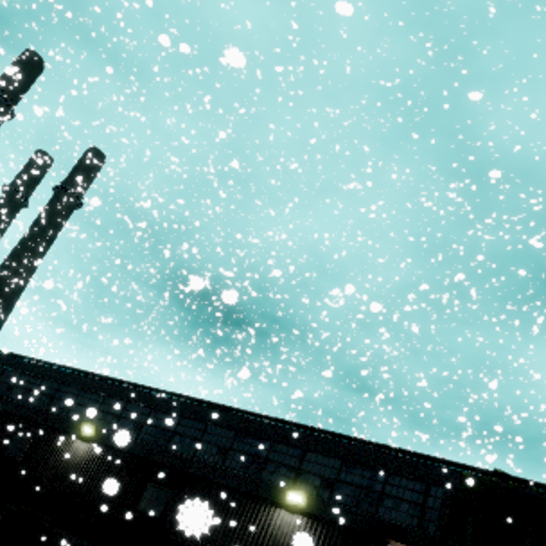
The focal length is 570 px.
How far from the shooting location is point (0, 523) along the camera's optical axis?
19.9 metres

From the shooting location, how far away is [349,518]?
16800mm

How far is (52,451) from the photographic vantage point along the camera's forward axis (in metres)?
21.4

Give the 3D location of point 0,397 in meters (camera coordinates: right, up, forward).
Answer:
(-12.52, -5.80, 24.26)

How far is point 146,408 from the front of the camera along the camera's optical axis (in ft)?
71.3

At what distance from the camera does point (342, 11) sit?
14.7ft

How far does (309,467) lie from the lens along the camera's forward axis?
18327 mm

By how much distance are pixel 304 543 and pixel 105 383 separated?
19.8 metres

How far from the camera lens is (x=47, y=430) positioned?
22248 mm

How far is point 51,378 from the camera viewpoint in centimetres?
2413

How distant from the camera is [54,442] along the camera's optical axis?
2171cm

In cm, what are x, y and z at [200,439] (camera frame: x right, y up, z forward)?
(-274, -616, 2013)

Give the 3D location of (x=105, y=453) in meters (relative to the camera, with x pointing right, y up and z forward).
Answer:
(-6.52, -7.03, 20.69)
